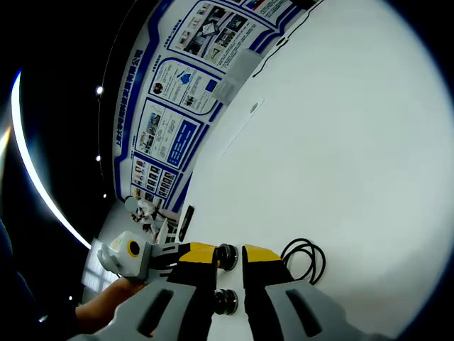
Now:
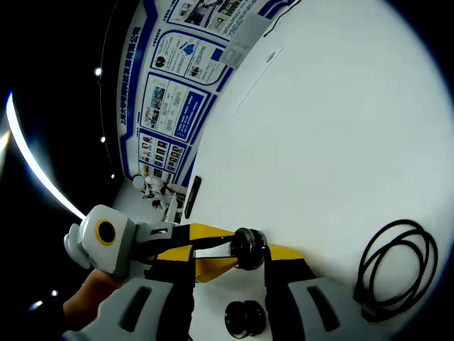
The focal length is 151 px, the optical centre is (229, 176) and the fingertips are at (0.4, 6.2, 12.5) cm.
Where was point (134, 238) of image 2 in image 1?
[150, 253]
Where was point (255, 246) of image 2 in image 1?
[230, 255]
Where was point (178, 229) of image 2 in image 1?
[182, 246]
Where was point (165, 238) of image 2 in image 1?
[174, 252]
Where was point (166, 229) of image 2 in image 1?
[173, 247]
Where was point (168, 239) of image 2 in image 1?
[176, 252]
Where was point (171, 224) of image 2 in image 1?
[176, 243]
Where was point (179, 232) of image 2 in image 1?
[183, 248]
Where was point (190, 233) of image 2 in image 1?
[190, 249]
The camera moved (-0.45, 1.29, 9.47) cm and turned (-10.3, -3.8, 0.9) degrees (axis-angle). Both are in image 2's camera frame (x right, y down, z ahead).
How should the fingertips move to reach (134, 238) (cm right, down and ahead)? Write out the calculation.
Same point in image 1: (150, 253)
Lens distortion: noticeable, but triangulation still works here
Without the rotation = (150, 253) rotated by (10.3, 3.8, -0.9) degrees = (168, 221)
Disparity in x = 168 - 134 = 34 px
Pixels from centre = 168 - 229 = -61 px
Depth = (focal length * move right - pixels from centre * move ahead) / disparity = (151 * (-0.45) - (-61) * 9.47) / 34 = (-67.95 - (-577.67)) / 34 = 509.72 / 34 = 15.0 cm
Right of the camera ~ -12.0 cm
Down from the camera ~ 7.8 cm
From the fingertips = (right, down, depth) - fingertips = (-12.0, 7.8, 15.0) - (0.4, 6.2, 12.5) = (-12.4, 1.6, 2.5) cm
Between the fingers? no
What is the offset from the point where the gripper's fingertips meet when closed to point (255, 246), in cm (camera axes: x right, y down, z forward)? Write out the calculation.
Same point in image 1: (230, 255)
Lens distortion: too large to triangulate
Estimated depth ~ 12.0 cm
Right of the camera ~ 2.2 cm
Down from the camera ~ 6.1 cm
From the fingertips = (right, down, depth) - fingertips = (2.2, 6.1, 12.0) - (0.4, 6.2, 12.5) = (1.8, -0.1, -0.5) cm
Between the fingers? yes
